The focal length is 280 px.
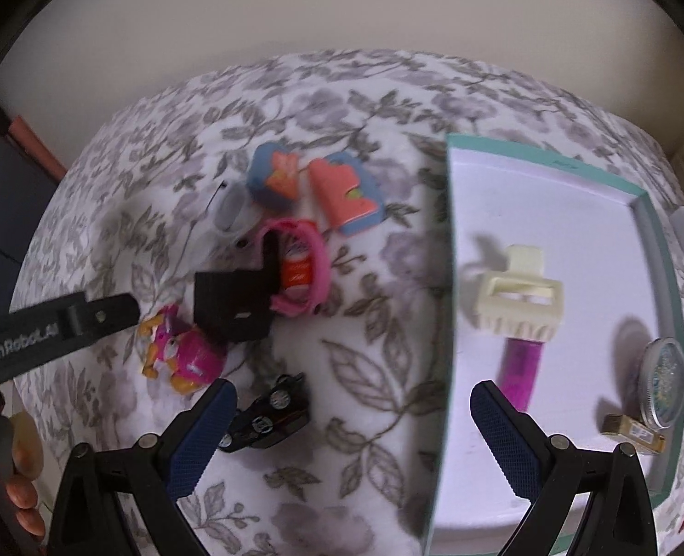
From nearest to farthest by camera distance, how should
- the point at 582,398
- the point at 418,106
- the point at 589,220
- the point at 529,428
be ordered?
the point at 529,428
the point at 582,398
the point at 589,220
the point at 418,106

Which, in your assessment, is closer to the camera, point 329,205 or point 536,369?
point 536,369

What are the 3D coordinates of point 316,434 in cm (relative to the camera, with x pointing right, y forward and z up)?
(-1.6, 15.3, -9.4)

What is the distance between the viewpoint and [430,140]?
0.227 meters

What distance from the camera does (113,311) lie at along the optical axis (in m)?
0.106

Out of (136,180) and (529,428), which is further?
(136,180)

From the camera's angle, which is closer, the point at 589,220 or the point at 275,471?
the point at 275,471

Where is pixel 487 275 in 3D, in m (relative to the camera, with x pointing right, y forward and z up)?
(0.084, 0.150, 0.003)

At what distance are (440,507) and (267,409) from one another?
120 mm

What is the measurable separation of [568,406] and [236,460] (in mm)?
225

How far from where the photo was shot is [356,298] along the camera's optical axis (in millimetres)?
182

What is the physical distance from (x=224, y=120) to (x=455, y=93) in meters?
0.278

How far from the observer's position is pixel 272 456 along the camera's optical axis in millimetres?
150

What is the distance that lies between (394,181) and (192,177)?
20.8 centimetres

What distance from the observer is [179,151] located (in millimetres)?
289

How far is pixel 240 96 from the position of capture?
0.320 metres

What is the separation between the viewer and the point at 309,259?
17.5 cm

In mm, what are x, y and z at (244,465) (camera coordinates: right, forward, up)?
(-66, 149, -122)

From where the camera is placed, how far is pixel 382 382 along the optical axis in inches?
6.28

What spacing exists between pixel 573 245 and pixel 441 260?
11.6 centimetres

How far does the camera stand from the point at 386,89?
0.264 meters

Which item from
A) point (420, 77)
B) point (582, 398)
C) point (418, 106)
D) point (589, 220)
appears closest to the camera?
point (582, 398)

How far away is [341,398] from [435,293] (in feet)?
0.290
